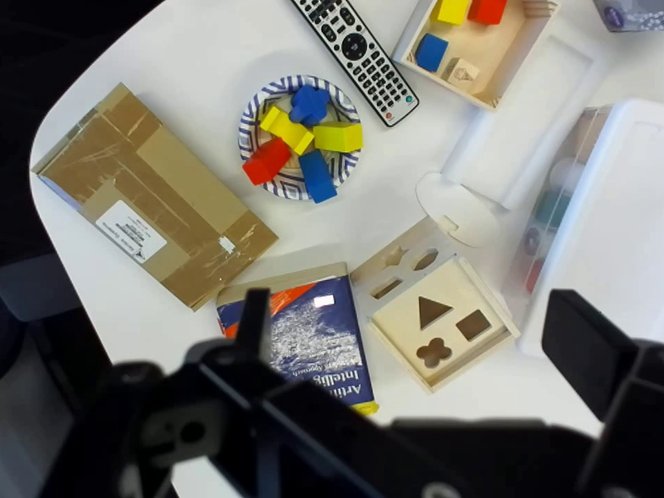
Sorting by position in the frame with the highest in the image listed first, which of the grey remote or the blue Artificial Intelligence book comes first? the grey remote
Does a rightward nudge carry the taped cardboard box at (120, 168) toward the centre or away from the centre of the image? toward the centre
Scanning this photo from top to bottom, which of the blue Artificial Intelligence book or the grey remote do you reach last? the blue Artificial Intelligence book
